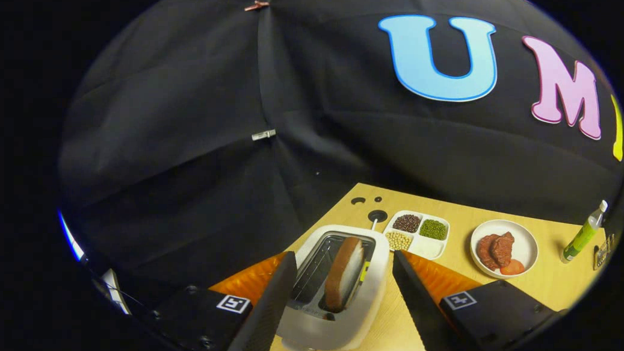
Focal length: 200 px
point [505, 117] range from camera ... 30.3 centimeters
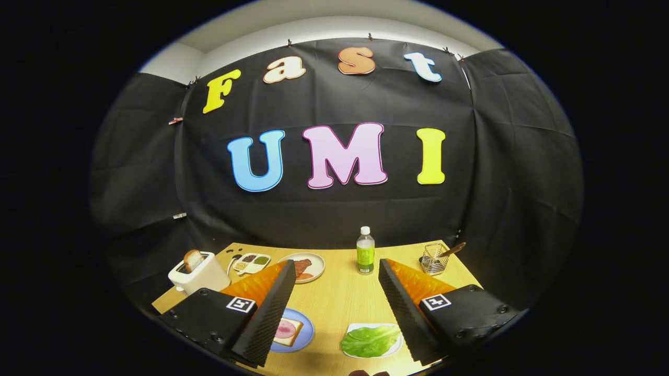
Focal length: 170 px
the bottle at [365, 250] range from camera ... 52.7 centimeters
